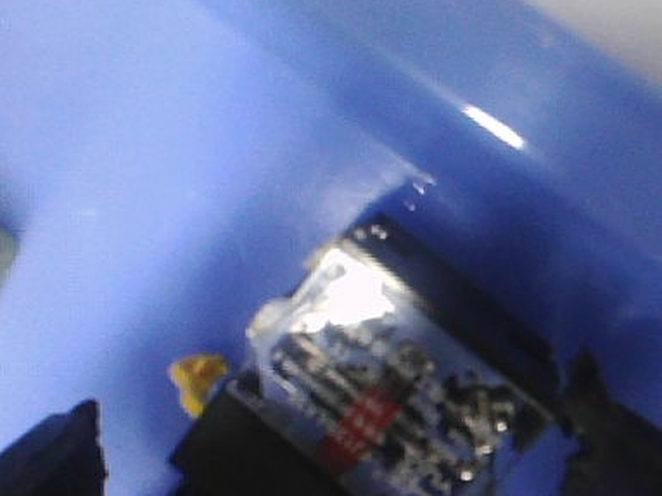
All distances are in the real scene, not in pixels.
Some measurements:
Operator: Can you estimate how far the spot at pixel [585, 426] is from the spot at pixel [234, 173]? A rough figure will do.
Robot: 6 cm
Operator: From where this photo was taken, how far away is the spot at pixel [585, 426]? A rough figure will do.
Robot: 10 cm
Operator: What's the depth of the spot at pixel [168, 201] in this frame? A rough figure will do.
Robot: 13 cm
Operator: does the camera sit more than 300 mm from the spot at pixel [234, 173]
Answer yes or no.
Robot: No
